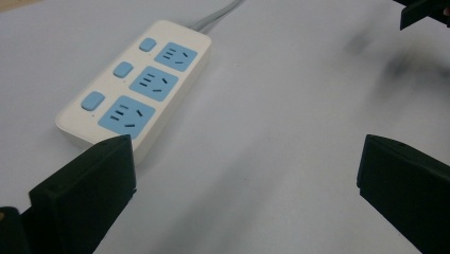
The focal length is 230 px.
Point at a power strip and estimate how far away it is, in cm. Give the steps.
Location: (126, 103)
Endpoints: (107, 67), (173, 111)
Size in the image = √((173 - 107)² + (111 - 67)²) = 79 px
Physical size ≈ 7.3 cm
Distance = focal length · physical size / size in the image = 230 · 7.3 / 79 = 21.3 cm
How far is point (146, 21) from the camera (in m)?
0.302
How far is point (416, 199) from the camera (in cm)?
6.6
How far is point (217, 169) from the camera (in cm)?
20.9
